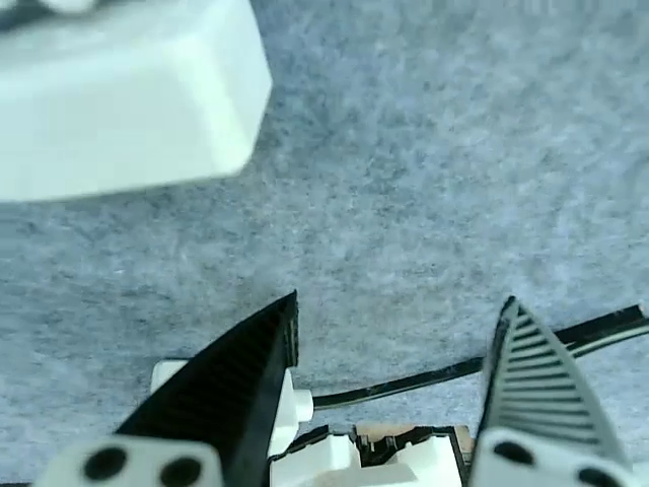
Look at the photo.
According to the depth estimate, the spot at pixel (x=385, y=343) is 16.6 centimeters from the camera.
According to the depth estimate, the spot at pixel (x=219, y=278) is 13.3 centimeters from the camera.
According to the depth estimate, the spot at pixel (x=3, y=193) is 6.9 centimeters from the camera.
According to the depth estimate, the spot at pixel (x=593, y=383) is 19.9 centimeters from the camera.
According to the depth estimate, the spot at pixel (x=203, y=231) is 11.9 centimeters from the camera.
